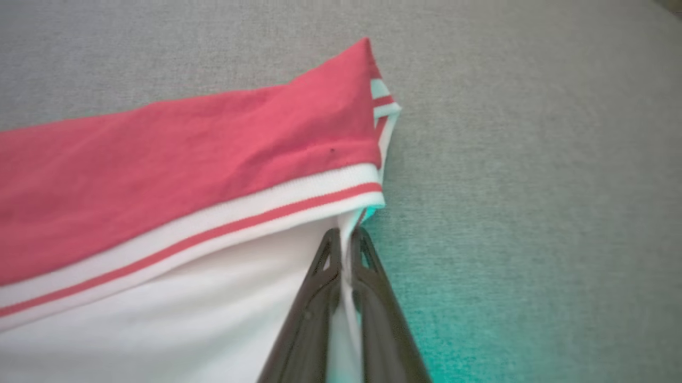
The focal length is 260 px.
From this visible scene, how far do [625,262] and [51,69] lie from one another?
334mm

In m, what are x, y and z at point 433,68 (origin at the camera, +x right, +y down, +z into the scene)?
(0.055, -0.071, 0.154)

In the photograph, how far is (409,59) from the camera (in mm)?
156

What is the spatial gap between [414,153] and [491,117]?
5.4 cm

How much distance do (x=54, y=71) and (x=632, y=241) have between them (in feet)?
1.092

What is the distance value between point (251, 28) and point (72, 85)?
115 mm

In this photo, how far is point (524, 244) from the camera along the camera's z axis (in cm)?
11.5

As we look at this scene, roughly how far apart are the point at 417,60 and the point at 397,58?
12 millimetres

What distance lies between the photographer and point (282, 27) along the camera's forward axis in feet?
0.542

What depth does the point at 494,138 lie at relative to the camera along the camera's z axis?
13.9 centimetres

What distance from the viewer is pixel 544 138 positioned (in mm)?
139

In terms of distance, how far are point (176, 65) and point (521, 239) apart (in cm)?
21.2

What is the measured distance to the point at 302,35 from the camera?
164mm

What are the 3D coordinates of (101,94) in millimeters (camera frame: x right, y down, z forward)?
(-141, -56, 150)

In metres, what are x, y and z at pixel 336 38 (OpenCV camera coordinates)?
(-0.002, -0.095, 0.163)

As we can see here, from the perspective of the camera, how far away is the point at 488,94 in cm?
15.1

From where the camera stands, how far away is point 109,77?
15.6cm

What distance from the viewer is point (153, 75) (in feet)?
0.516
